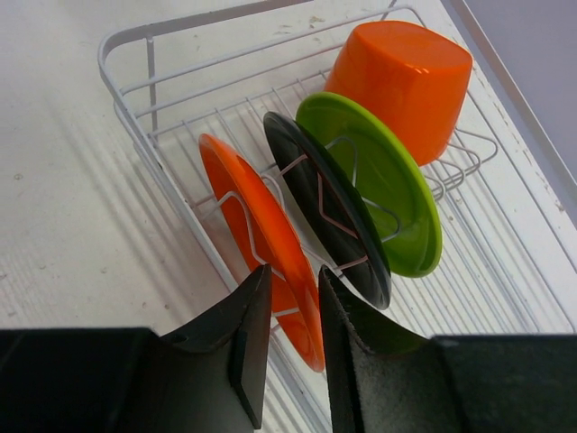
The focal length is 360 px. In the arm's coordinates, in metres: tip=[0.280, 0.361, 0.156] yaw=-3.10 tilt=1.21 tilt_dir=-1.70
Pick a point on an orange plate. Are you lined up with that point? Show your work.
Orange plate: at (277, 244)
Going straight down, the gripper lands at: (292, 264)
Offset right in the picture ≈ -0.009 m
Offset up in the picture ≈ 0.007 m
Picture right, in the arm's axes = (cos(yaw), sin(yaw)) = (cos(-3.10), sin(-3.10)) = (-0.999, -0.042)
Picture up, in the arm's axes = (-sin(yaw), cos(yaw)) = (0.042, -0.999)
Move = offset right × picture right + offset up × picture up = -0.009 × (-0.999, -0.042) + 0.007 × (0.042, -0.999) = (0.009, -0.007) m
New position = tip + move = (0.280, 0.361) + (0.009, -0.007) = (0.289, 0.354) m
Distance to move = √(0.009² + (-0.007)²) = 0.011 m
Lined up (within 0.02 m)? 0.011 < 0.02, so yes
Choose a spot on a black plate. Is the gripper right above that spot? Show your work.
Black plate: at (377, 288)
Going straight down, the gripper lands at: (292, 264)
Offset right in the picture ≈ 0.068 m
Offset up in the picture ≈ -0.003 m
Picture right, in the arm's axes = (cos(yaw), sin(yaw)) = (cos(-3.10), sin(-3.10)) = (-0.999, -0.042)
Picture up, in the arm's axes = (-sin(yaw), cos(yaw)) = (0.042, -0.999)
Move = offset right × picture right + offset up × picture up = 0.068 × (-0.999, -0.042) + (-0.003) × (0.042, -0.999) = (-0.068, 0.000) m
New position = tip + move = (0.280, 0.361) + (-0.068, 0.000) = (0.212, 0.361) m
Distance to move = √((-0.068)² + 0.000²) = 0.068 m
Lined up (within 0.02 m)? 0.068 ≥ 0.02, so no
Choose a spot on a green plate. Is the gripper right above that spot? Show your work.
Green plate: at (389, 178)
Going straight down, the gripper lands at: (292, 264)
Offset right in the picture ≈ 0.075 m
Offset up in the picture ≈ 0.062 m
Picture right, in the arm's axes = (cos(yaw), sin(yaw)) = (cos(-3.10), sin(-3.10)) = (-0.999, -0.042)
Picture up, in the arm's axes = (-sin(yaw), cos(yaw)) = (0.042, -0.999)
Move = offset right × picture right + offset up × picture up = 0.075 × (-0.999, -0.042) + 0.062 × (0.042, -0.999) = (-0.072, -0.065) m
New position = tip + move = (0.280, 0.361) + (-0.072, -0.065) = (0.208, 0.296) m
Distance to move = √((-0.072)² + (-0.065)²) = 0.097 m
Lined up (within 0.02 m)? 0.097 ≥ 0.02, so no
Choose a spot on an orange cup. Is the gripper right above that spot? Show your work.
Orange cup: at (398, 68)
Going straight down, the gripper lands at: (292, 264)
Offset right in the picture ≈ 0.083 m
Offset up in the picture ≈ 0.142 m
Picture right, in the arm's axes = (cos(yaw), sin(yaw)) = (cos(-3.10), sin(-3.10)) = (-0.999, -0.042)
Picture up, in the arm's axes = (-sin(yaw), cos(yaw)) = (0.042, -0.999)
Move = offset right × picture right + offset up × picture up = 0.083 × (-0.999, -0.042) + 0.142 × (0.042, -0.999) = (-0.077, -0.145) m
New position = tip + move = (0.280, 0.361) + (-0.077, -0.145) = (0.203, 0.216) m
Distance to move = √((-0.077)² + (-0.145)²) = 0.164 m
Lined up (within 0.02 m)? 0.164 ≥ 0.02, so no
